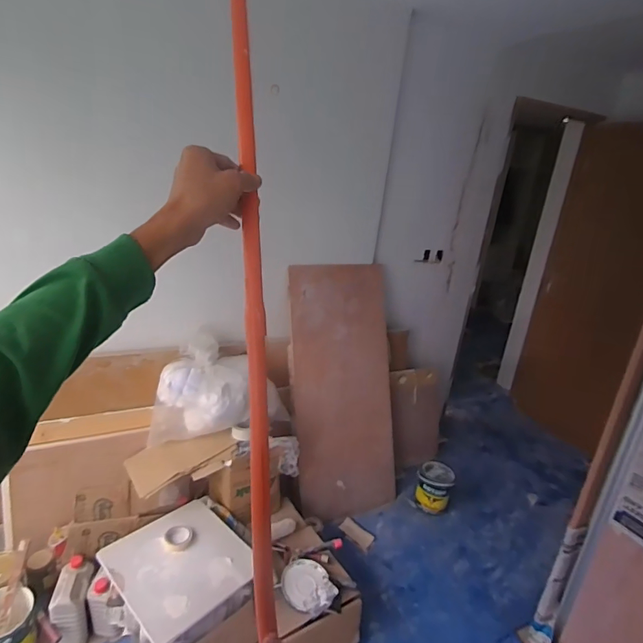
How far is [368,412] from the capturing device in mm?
2285

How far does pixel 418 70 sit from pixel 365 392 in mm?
1673

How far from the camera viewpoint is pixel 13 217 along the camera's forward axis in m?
1.562

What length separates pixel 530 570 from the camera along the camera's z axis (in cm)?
215.6

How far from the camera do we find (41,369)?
31.6cm

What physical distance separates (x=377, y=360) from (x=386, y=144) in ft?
3.568

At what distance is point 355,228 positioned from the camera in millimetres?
2214

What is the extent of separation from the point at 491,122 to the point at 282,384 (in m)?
1.804

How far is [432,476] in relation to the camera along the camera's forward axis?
2289 millimetres

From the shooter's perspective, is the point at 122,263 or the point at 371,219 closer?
the point at 122,263

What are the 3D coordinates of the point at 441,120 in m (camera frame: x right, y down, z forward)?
(0.639, -1.086, 2.322)

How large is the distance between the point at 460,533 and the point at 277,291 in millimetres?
1456

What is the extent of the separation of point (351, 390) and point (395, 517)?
0.642 meters

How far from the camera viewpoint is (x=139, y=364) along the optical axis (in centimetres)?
179.7

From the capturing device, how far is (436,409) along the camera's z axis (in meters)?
2.709

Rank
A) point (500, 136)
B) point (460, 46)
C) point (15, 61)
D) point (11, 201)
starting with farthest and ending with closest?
point (500, 136) > point (460, 46) > point (11, 201) > point (15, 61)

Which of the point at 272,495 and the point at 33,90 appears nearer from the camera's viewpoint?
the point at 33,90

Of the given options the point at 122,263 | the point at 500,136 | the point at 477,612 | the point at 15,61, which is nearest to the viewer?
the point at 122,263

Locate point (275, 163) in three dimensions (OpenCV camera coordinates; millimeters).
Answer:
(-215, -730, 1941)

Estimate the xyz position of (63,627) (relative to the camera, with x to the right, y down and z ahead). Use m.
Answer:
(-0.849, 1.005, 1.398)

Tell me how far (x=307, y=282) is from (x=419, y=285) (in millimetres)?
899

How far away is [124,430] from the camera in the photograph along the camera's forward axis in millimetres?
1804

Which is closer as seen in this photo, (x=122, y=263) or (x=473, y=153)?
(x=122, y=263)
